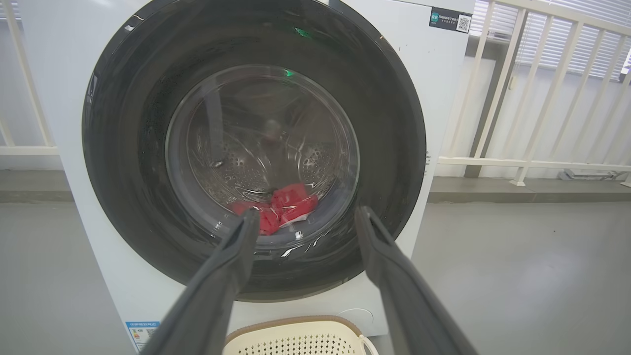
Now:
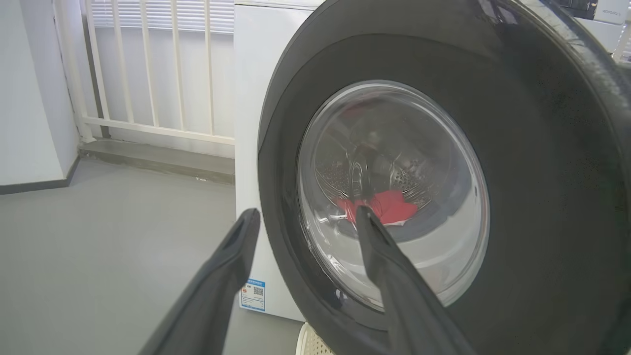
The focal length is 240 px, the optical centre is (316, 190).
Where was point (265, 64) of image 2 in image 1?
[75, 46]
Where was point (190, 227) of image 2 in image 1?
[69, 267]
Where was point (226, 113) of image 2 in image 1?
hidden
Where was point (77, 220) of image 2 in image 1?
out of view
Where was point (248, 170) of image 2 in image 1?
[90, 191]
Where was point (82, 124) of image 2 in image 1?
out of view
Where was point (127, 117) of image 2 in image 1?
out of view
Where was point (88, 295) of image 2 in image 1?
out of view
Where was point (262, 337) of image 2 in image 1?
out of view
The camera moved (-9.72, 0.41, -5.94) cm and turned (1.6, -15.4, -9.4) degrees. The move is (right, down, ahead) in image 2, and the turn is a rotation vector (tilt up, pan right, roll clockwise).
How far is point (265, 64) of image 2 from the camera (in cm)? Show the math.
Same point in image 1: (75, 46)
Lens distortion: too large to triangulate
Estimated depth ~ 41.2 cm
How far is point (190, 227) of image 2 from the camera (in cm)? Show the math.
Same point in image 1: (69, 267)
Lens distortion: too large to triangulate
Estimated depth ~ 102.6 cm
